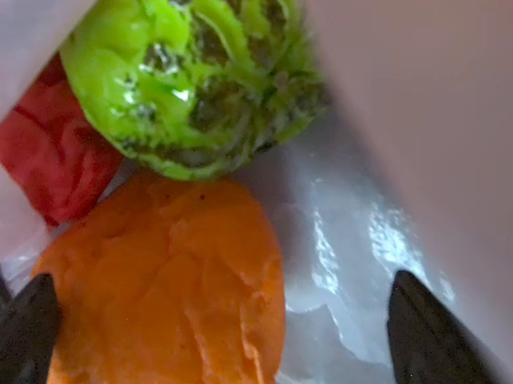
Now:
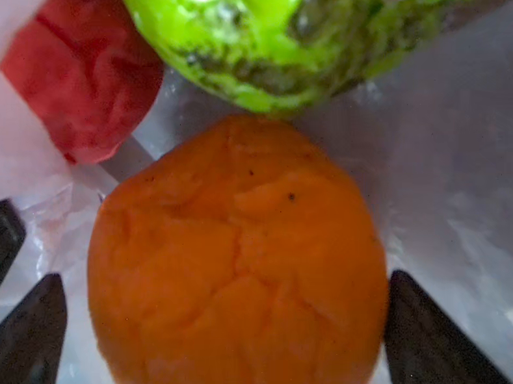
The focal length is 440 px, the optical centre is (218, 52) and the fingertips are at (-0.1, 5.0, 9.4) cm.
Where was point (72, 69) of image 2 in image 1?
[42, 144]
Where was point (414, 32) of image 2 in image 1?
[308, 105]
